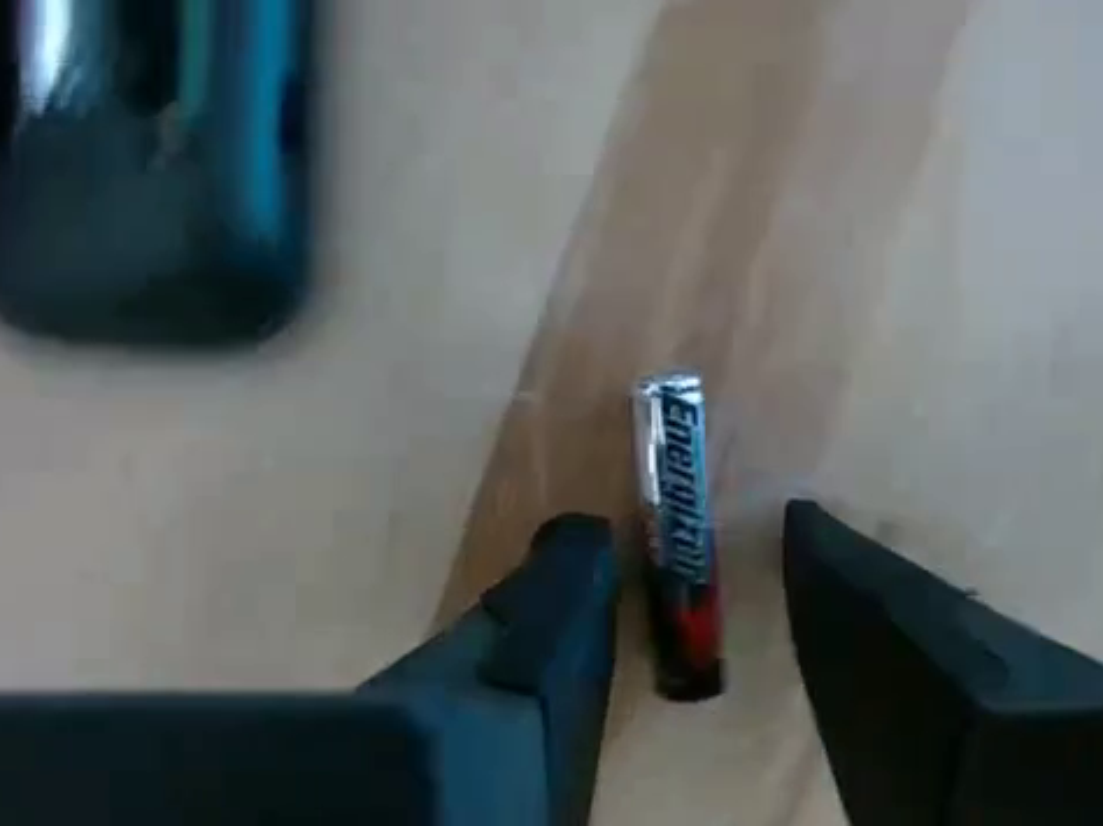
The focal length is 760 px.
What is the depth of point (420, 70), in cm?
9.0
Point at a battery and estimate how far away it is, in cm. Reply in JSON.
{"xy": [678, 536], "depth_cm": 9.1}
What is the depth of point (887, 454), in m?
0.098
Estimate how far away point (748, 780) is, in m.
0.098
